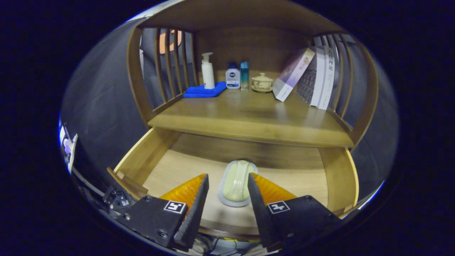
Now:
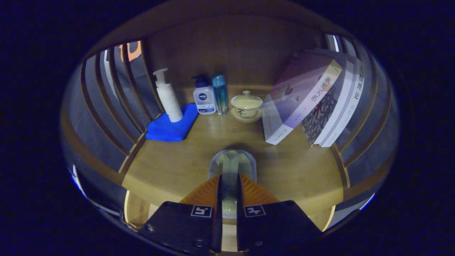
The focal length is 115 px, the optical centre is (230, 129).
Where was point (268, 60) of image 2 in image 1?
[276, 56]
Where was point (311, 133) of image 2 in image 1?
[308, 98]
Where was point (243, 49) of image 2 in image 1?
[261, 49]
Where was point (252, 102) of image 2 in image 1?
[266, 78]
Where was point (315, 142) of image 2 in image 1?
[312, 103]
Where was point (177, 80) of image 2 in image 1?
[215, 64]
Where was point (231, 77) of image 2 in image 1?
[253, 65]
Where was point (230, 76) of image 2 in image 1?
[252, 64]
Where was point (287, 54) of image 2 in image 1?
[288, 53]
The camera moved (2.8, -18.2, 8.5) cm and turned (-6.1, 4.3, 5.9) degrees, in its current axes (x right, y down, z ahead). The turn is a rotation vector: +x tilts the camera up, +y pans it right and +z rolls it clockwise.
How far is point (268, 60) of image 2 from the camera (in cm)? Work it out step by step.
In image 1: (276, 56)
Lens distortion: too large to triangulate
Depth ≈ 21.9 cm
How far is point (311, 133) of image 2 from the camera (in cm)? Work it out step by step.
In image 1: (308, 98)
Lens distortion: too large to triangulate
Depth ≈ 22.0 cm
